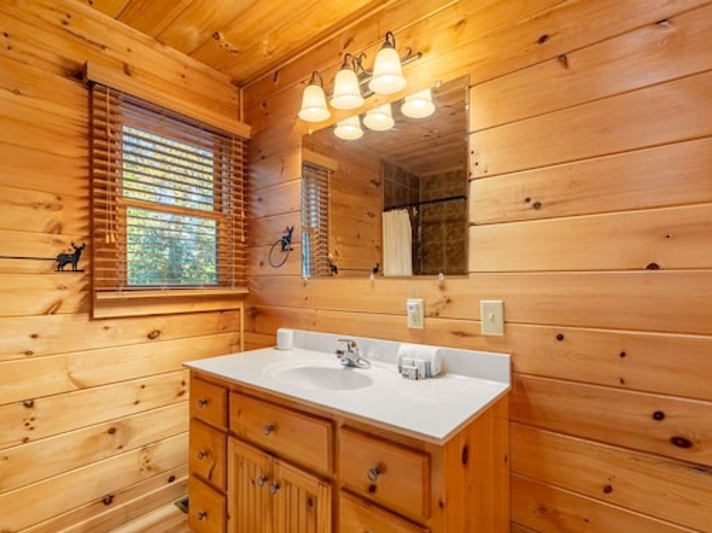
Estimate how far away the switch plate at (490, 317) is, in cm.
130.3
